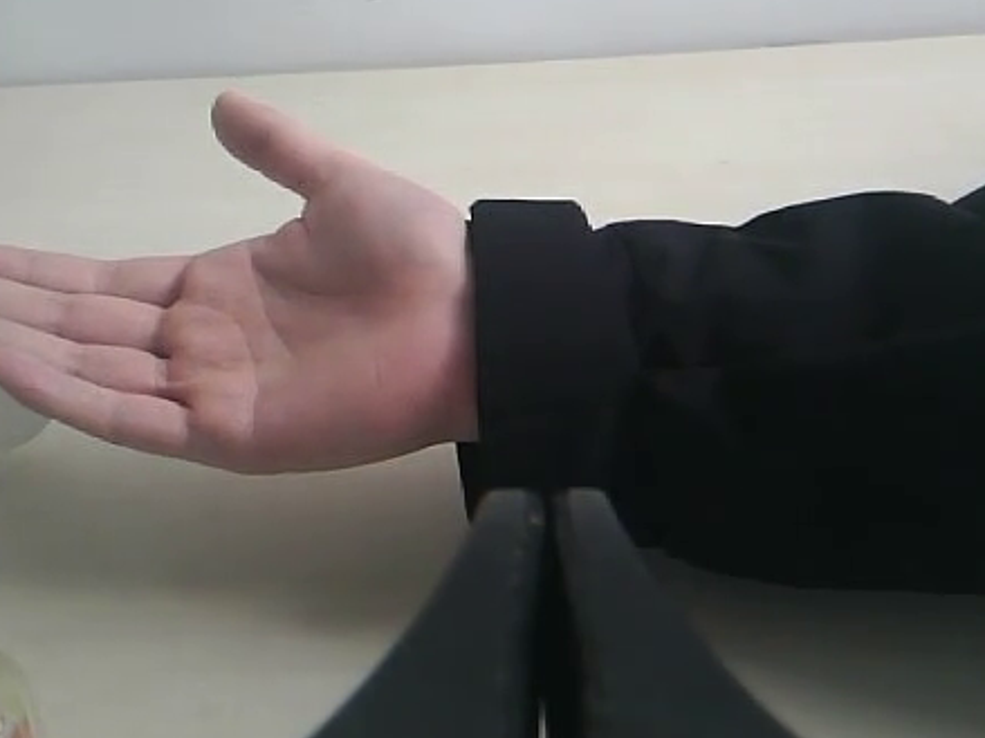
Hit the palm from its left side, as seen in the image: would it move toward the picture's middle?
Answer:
yes
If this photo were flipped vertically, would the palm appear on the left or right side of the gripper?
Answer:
left
